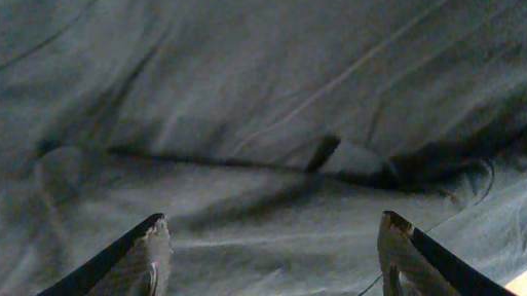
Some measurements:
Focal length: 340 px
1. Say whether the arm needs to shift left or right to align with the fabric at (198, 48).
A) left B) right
A) left
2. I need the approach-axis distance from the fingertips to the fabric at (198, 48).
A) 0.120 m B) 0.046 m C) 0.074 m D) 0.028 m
C) 0.074 m
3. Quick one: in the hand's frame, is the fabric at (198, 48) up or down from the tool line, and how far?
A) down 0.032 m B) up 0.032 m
B) up 0.032 m
